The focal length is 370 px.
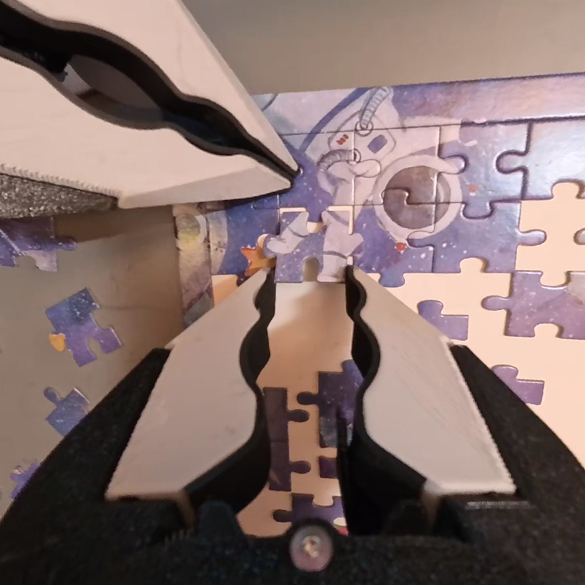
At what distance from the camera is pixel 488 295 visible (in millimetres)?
147

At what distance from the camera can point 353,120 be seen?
14.4cm

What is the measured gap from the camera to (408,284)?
0.152 m

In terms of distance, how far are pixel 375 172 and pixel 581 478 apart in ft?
0.387

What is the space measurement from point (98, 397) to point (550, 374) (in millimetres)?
207

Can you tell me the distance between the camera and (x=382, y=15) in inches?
5.36

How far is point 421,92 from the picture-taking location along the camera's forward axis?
0.138 meters

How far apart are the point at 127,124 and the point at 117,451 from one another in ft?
0.270

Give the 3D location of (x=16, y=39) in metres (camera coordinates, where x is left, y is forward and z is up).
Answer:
(0.067, 0.100, 0.062)

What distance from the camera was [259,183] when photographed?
13.7 cm

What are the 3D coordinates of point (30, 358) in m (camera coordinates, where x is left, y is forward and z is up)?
(0.129, 0.193, -0.033)

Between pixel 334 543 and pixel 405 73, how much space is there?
149 mm

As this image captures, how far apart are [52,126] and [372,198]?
10.3 centimetres

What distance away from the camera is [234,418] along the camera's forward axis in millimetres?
75

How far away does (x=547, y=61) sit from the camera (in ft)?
0.421

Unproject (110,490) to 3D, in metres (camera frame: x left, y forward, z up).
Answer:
(0.030, 0.064, -0.033)

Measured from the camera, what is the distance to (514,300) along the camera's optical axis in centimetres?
14.4
